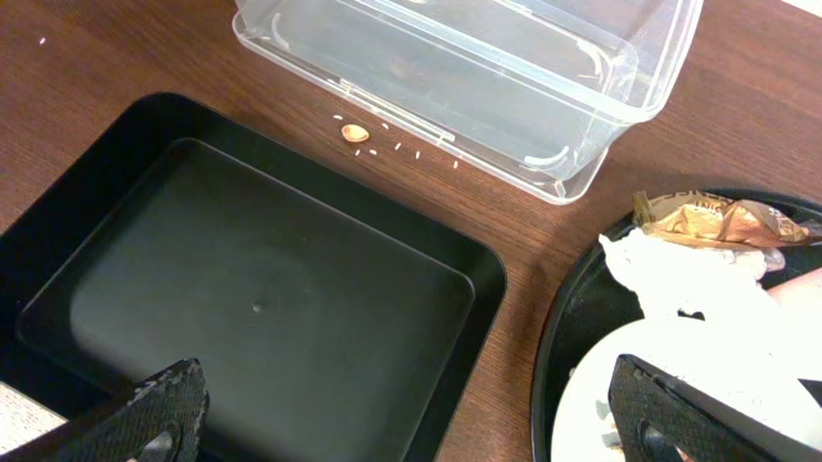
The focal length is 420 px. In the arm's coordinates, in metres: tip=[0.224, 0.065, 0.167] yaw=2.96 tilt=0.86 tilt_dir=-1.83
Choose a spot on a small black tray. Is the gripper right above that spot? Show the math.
Small black tray: at (595, 306)
Spot straight below the gripper: (383, 396)
Gap right in the image ≈ 0.146 m
Gap up in the image ≈ 0.060 m
Image right, in the arm's axes = (cos(yaw), sin(yaw)) = (cos(2.96), sin(2.96)) = (-0.984, 0.181)
Image up, in the arm's axes = (-sin(yaw), cos(yaw)) = (-0.181, -0.984)
Move = gap right × image right + gap up × image up = 0.146 × (-0.984, 0.181) + 0.060 × (-0.181, -0.984) = (-0.155, -0.033) m
Target = tip + move = (0.224, 0.065) + (-0.155, -0.033) = (0.069, 0.032) m
Distance to move = √((-0.155)² + (-0.033)²) = 0.158 m
Lined up (within 0.02 m)? 0.158 ≥ 0.02, so no
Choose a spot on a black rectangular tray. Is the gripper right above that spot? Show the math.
Black rectangular tray: at (201, 249)
Spot straight below the gripper: (383, 396)
Gap right in the image ≈ -0.126 m
Gap up in the image ≈ 0.091 m
Image right, in the arm's axes = (cos(yaw), sin(yaw)) = (cos(2.96), sin(2.96)) = (-0.984, 0.181)
Image up, in the arm's axes = (-sin(yaw), cos(yaw)) = (-0.181, -0.984)
Move = gap right × image right + gap up × image up = -0.126 × (-0.984, 0.181) + 0.091 × (-0.181, -0.984) = (0.108, -0.112) m
Target = tip + move = (0.224, 0.065) + (0.108, -0.112) = (0.332, -0.047) m
Distance to move = √(0.108² + (-0.112)²) = 0.156 m
Lined up (within 0.02 m)? 0.156 ≥ 0.02, so no
